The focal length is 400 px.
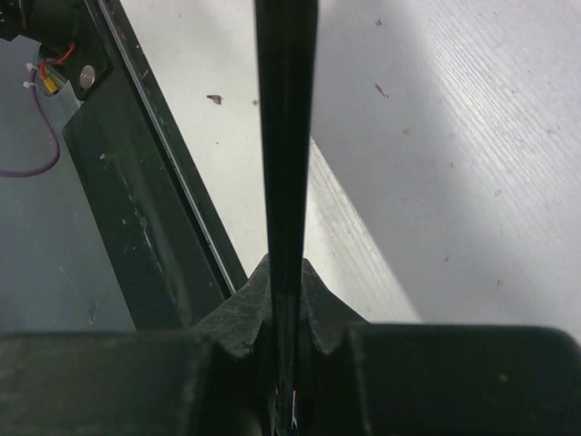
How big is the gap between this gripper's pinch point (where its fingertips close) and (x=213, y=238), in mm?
267

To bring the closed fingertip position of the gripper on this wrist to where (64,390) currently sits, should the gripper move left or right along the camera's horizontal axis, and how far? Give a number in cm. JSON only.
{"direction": "left", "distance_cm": 1.6}

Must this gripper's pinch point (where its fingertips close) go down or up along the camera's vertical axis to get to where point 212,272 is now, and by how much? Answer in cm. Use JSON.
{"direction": "down", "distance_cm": 3.8}

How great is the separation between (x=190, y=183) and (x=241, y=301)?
34.0 cm

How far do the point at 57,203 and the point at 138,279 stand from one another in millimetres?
189

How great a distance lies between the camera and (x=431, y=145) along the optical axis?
0.979 ft

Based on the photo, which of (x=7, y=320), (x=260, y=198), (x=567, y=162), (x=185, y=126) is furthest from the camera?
(x=7, y=320)

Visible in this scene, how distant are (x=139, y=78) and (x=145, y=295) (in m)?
0.254

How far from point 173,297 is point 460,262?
0.954 feet

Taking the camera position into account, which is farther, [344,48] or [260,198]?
[260,198]

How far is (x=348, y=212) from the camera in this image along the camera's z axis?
13.05 inches

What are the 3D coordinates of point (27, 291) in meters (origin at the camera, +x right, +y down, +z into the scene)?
(-0.383, 0.106, 0.571)

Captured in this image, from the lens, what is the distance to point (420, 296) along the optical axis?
0.988 feet

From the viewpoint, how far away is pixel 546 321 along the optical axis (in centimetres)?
26.0

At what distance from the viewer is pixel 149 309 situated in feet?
1.453

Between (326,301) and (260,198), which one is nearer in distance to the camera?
(326,301)

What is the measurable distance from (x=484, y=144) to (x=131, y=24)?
0.425 m

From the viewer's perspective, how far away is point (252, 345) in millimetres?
70

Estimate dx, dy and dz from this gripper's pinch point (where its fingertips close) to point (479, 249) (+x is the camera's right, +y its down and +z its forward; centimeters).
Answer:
(13.8, 0.4, 13.1)

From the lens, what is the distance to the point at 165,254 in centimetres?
43.3

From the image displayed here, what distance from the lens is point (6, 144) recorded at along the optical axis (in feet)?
1.996

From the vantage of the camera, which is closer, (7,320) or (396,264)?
(396,264)

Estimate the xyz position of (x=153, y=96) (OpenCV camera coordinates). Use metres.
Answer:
(-0.157, -0.140, 0.453)

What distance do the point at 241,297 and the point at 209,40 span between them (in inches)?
14.87

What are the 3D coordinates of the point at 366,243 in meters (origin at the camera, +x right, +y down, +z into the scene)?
(0.062, 0.021, 0.323)

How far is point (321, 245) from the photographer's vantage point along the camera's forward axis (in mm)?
343

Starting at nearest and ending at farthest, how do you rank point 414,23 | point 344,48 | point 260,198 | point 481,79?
point 481,79, point 414,23, point 344,48, point 260,198
